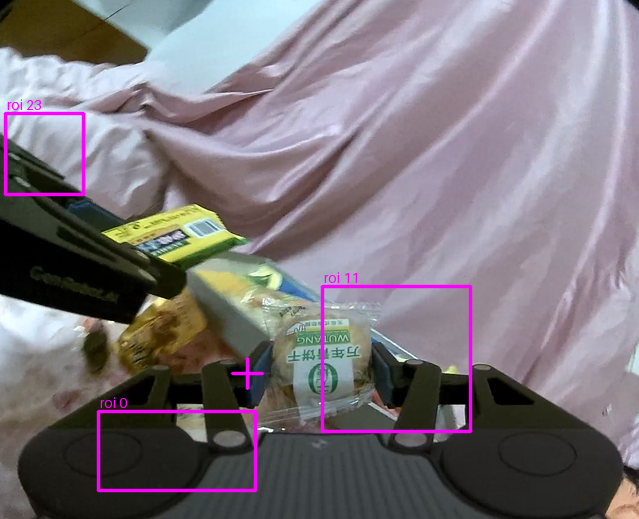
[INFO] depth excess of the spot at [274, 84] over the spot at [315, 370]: 428 mm
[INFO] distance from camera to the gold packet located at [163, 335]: 248 mm
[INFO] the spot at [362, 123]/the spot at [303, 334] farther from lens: the spot at [362, 123]
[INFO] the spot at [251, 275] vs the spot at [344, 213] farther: the spot at [344, 213]
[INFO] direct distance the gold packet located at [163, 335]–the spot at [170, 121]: 471 mm
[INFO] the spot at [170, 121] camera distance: 524 mm
